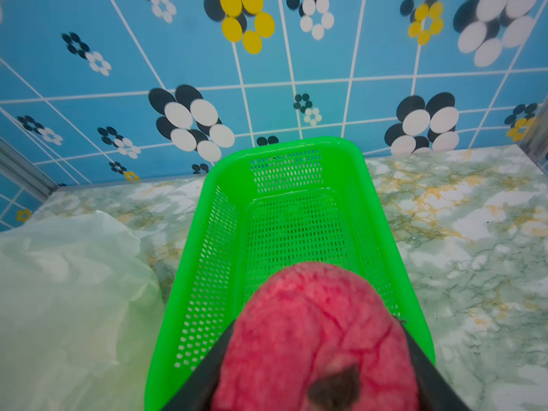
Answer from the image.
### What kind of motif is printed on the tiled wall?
Flowers

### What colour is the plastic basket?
Green

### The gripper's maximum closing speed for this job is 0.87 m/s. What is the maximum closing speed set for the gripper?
0.87 m/s

### Depth of the surface at (266, 189) from the viewer?
0.465 m

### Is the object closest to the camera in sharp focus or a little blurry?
A little blurry

